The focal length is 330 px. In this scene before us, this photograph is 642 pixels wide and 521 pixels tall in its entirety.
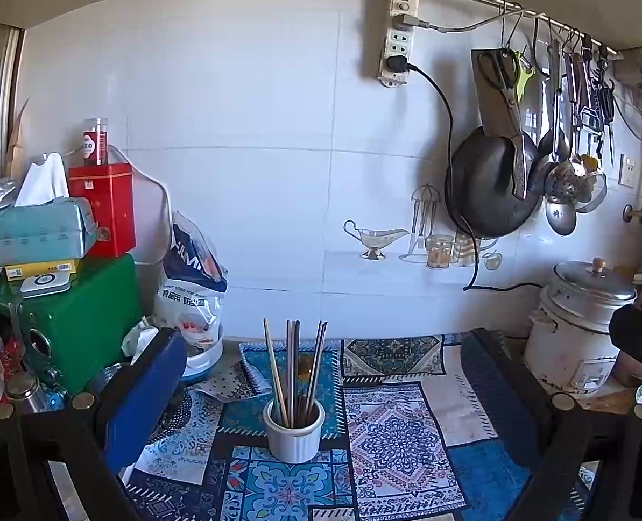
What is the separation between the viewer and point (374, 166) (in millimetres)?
611

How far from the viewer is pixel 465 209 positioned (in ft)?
1.876

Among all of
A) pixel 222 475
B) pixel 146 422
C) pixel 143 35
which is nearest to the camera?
pixel 146 422

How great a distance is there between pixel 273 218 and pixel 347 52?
35.7 cm

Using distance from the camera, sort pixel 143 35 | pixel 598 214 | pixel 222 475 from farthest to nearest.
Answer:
1. pixel 598 214
2. pixel 143 35
3. pixel 222 475

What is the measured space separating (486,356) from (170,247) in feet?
2.139

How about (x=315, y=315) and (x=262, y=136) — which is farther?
(x=315, y=315)

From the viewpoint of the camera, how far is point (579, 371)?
0.502 m

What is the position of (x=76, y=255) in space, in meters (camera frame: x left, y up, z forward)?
(0.427, 0.000, 0.464)

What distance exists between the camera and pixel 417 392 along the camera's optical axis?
2.089 ft

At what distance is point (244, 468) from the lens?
0.439 metres

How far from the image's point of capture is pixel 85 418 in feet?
0.210

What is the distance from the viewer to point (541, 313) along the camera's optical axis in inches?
23.65

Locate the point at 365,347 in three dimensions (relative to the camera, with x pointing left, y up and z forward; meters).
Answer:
(-0.099, -0.197, 0.725)

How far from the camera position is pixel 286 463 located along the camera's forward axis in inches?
18.11

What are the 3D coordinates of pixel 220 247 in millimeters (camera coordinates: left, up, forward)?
(207, 25, 662)

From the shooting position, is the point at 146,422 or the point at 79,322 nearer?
the point at 146,422

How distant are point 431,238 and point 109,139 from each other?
728 millimetres

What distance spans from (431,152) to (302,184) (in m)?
0.263

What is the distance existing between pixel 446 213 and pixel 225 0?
2.085 ft

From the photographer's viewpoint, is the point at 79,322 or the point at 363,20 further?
the point at 363,20

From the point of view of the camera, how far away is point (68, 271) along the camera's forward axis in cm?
44.2

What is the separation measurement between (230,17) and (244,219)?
0.419 metres
